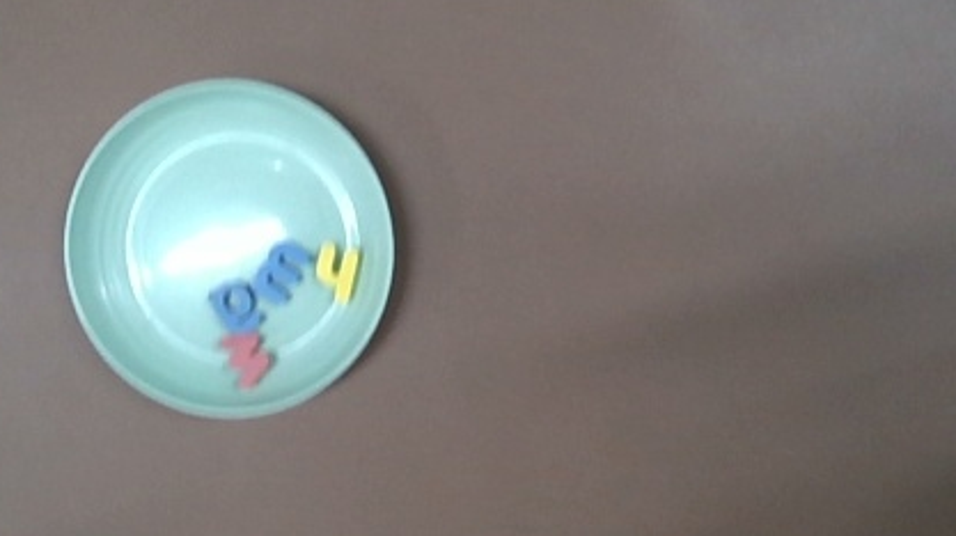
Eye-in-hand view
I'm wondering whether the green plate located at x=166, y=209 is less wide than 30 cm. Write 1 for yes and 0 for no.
1
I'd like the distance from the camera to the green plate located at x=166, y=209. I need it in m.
Approx. 0.550 m.
